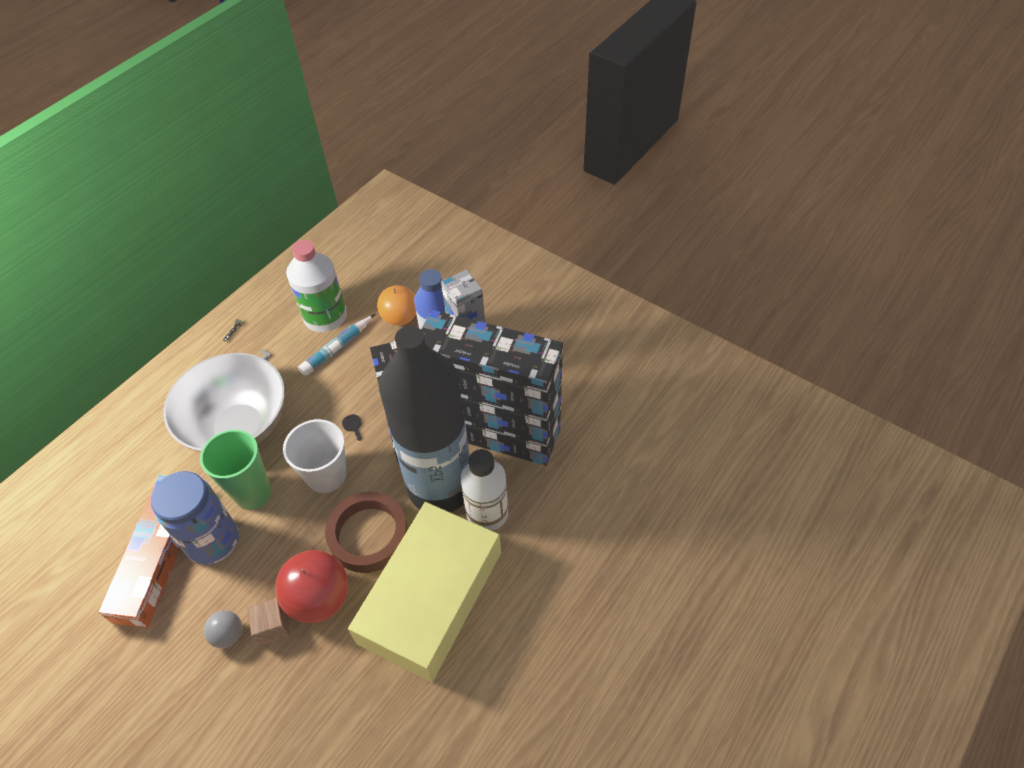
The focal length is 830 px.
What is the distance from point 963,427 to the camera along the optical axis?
1830mm

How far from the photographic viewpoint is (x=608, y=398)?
3.829ft

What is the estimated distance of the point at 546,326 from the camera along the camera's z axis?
124.7 centimetres

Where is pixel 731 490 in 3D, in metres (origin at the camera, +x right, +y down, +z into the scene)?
(0.286, 0.139, 1.077)

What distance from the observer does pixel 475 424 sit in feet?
3.547

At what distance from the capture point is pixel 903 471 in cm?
108.5

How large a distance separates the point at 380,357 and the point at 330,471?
205 millimetres

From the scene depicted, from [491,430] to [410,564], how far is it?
8.17 inches

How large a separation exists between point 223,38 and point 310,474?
71.9cm

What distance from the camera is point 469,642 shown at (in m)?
0.971

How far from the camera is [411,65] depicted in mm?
2695

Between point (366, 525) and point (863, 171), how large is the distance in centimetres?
189.8

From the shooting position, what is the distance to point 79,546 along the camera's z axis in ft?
3.473

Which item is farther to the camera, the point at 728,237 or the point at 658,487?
the point at 728,237

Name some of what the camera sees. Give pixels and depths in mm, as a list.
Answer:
- bottle (484,490): 975 mm

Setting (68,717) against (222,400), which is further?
(222,400)

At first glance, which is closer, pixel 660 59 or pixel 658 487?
pixel 658 487

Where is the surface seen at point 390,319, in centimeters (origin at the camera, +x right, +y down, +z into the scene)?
(-18.0, -9.6, 122.6)
